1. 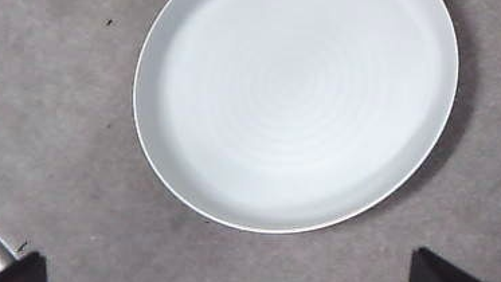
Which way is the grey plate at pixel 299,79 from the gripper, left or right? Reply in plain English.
With the gripper as reference, the grey plate at pixel 299,79 sits to the right.
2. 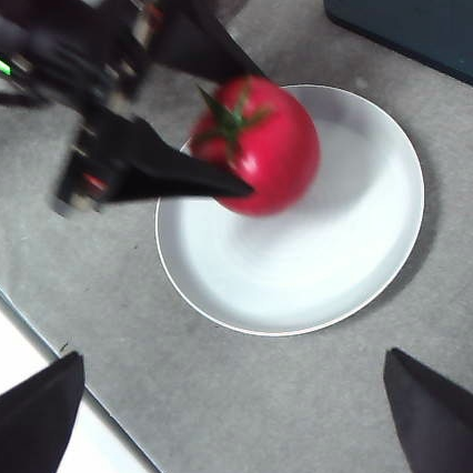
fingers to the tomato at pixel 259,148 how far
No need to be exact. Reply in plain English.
Distance from the fingertips to the tomato at pixel 259,148: 176 mm.
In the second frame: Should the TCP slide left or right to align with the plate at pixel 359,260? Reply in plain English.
The plate at pixel 359,260 is positioned to the gripper's right.
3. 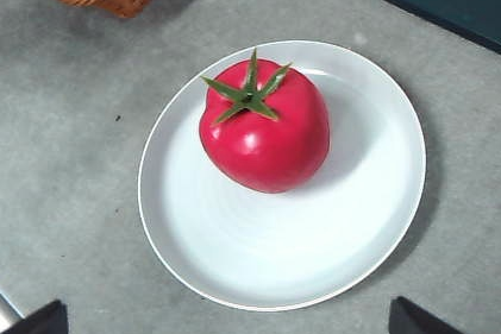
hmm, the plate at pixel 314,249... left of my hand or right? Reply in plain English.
With respect to the fingers, the plate at pixel 314,249 is located on the right.
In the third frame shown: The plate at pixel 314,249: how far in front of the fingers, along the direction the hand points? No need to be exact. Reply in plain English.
The approach depth from the fingertips to the plate at pixel 314,249 is about 189 mm.
